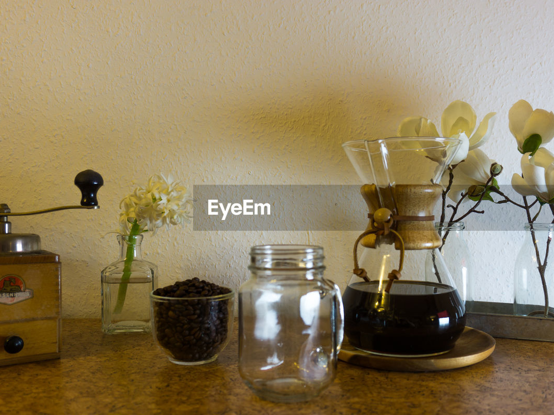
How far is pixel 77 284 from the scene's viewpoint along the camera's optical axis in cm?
94

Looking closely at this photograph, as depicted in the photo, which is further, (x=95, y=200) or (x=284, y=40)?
(x=284, y=40)

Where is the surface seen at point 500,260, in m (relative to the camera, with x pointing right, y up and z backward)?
(0.42, -0.10, -0.91)

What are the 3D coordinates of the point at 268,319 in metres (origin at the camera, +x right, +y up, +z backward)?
(-0.01, -0.13, -0.58)

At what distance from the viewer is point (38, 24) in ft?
3.08

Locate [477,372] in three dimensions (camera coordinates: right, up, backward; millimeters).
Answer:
(258, -212, -617)

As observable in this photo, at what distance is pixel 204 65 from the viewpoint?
3.07ft

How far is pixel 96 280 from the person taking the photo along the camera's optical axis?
94cm

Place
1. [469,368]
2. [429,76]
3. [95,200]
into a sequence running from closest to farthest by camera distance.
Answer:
[469,368] → [95,200] → [429,76]

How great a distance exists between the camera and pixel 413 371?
2.00 ft

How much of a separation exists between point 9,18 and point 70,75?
0.50 feet

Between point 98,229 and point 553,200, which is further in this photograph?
point 98,229

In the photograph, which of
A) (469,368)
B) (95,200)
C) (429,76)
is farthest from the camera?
(429,76)

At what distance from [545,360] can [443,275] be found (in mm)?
182

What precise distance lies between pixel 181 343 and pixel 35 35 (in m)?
0.67

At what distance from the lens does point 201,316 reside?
2.15ft

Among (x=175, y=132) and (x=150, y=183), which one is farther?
(x=175, y=132)

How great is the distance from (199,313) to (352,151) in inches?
12.2

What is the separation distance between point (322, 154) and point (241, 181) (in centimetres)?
16

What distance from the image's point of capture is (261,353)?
575mm

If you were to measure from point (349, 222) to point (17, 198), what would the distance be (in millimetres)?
629

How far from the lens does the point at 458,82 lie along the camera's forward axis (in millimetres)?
896

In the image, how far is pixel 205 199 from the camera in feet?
3.08
